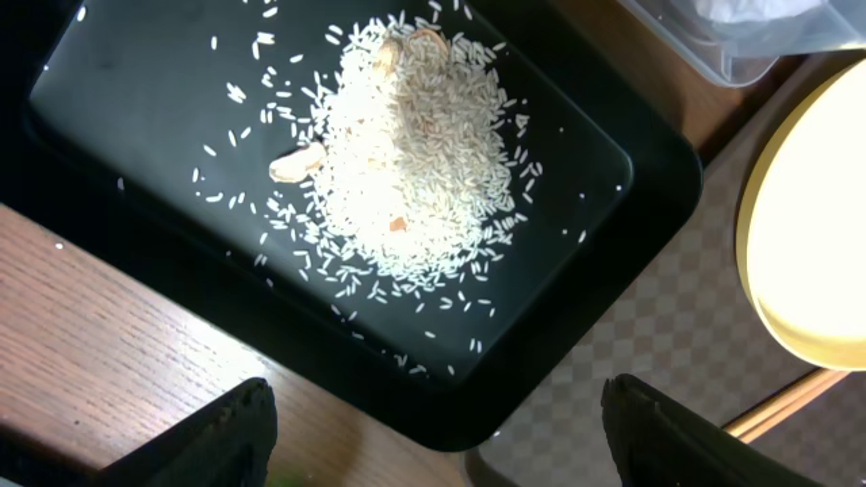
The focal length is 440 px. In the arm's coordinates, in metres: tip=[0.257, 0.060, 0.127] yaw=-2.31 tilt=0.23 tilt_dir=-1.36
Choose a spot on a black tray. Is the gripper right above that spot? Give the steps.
Black tray: at (133, 62)
Where the gripper would land: (400, 241)
Error right in the picture ≈ -0.114 m
Error up in the picture ≈ 0.082 m
Picture right, in the arm's axes = (cos(yaw), sin(yaw)) = (cos(-2.31), sin(-2.31)) = (-0.674, -0.739)
Picture up, in the arm's axes = (-sin(yaw), cos(yaw)) = (0.739, -0.674)
Move = error right · picture right + error up · picture up = -0.114 · (-0.674, -0.739) + 0.082 · (0.739, -0.674) = (0.137, 0.029) m
New position = tip + move = (0.257, 0.060) + (0.137, 0.029) = (0.394, 0.089) m
Distance to move = √(0.137² + 0.029²) = 0.140 m
Lined up (within 0.02 m)? 0.140 ≥ 0.02, so no
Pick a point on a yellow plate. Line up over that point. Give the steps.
Yellow plate: at (801, 221)
Where the gripper would land: (400, 241)
Error right in the picture ≈ 0.225 m
Error up in the picture ≈ 0.007 m
Picture right, in the arm's axes = (cos(yaw), sin(yaw)) = (cos(-2.31), sin(-2.31)) = (-0.674, -0.739)
Picture up, in the arm's axes = (-sin(yaw), cos(yaw)) = (0.739, -0.674)
Move = error right · picture right + error up · picture up = 0.225 · (-0.674, -0.739) + 0.007 · (0.739, -0.674) = (-0.146, -0.171) m
New position = tip + move = (0.257, 0.060) + (-0.146, -0.171) = (0.111, -0.111) m
Distance to move = √((-0.146)² + (-0.171)²) = 0.225 m
Lined up to begin with (within 0.02 m)? 0.225 ≥ 0.02, so no
